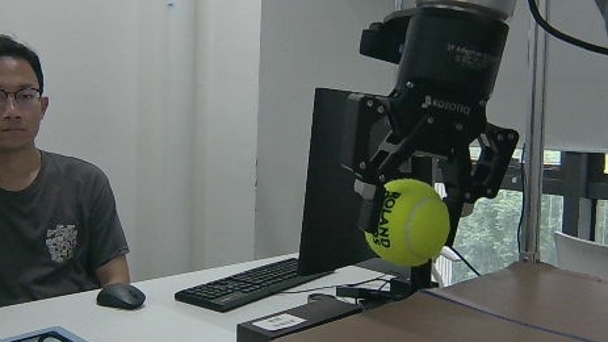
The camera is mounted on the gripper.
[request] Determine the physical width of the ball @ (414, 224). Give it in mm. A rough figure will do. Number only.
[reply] 52
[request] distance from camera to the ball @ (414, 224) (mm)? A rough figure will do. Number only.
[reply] 446
